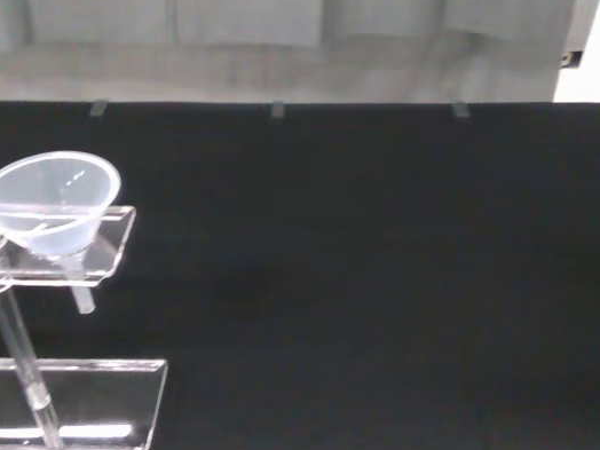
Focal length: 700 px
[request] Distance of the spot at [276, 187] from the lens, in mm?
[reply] 855 millimeters
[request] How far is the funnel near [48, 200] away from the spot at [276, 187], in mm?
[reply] 397 millimeters
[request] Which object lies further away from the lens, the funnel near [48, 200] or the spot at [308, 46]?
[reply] The spot at [308, 46]
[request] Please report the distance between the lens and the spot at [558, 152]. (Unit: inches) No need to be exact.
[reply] 36 inches
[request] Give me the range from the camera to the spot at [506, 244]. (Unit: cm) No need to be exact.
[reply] 77 centimeters
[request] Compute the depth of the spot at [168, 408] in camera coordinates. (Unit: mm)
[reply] 589 millimeters
